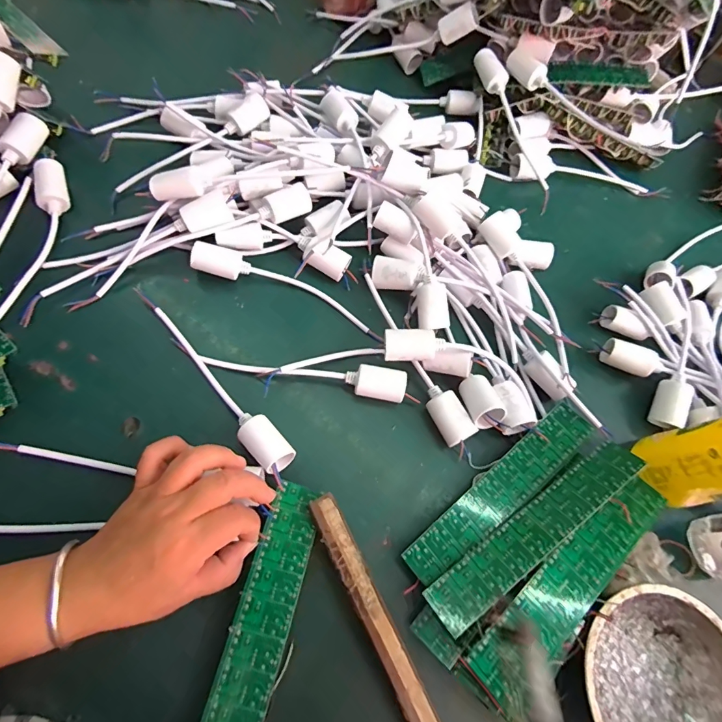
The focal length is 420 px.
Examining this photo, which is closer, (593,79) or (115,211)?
(115,211)

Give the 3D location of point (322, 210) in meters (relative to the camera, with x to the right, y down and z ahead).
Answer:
(-0.040, -0.158, 0.441)

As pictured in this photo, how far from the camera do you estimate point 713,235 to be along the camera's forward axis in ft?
1.738

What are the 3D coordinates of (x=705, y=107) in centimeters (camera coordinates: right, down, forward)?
(53.3, -39.2, 65.1)

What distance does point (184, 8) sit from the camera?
59.9 cm

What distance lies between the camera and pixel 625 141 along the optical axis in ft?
1.799

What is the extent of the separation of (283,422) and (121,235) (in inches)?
10.00

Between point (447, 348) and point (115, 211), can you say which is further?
point (115, 211)

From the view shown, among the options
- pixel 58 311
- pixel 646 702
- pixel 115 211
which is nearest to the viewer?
pixel 646 702

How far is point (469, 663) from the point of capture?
285 mm

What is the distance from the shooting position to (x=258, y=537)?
30.9cm

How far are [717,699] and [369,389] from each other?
344mm

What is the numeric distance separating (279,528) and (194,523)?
72 mm

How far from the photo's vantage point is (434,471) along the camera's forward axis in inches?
14.61

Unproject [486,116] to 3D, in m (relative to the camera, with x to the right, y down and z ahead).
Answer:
(0.161, -0.315, 0.541)

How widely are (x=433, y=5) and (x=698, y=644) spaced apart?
72.2 cm

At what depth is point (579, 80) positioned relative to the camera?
0.511 meters

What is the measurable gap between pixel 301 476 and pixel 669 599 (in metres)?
0.297

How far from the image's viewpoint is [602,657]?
32.3 cm

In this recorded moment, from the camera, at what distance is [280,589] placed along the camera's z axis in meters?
0.305

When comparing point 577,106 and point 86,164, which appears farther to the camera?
point 577,106

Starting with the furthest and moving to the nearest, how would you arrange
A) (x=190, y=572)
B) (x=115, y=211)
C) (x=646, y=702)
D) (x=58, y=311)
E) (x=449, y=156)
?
(x=449, y=156) > (x=115, y=211) > (x=58, y=311) > (x=646, y=702) > (x=190, y=572)

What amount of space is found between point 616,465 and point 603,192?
38.9 cm
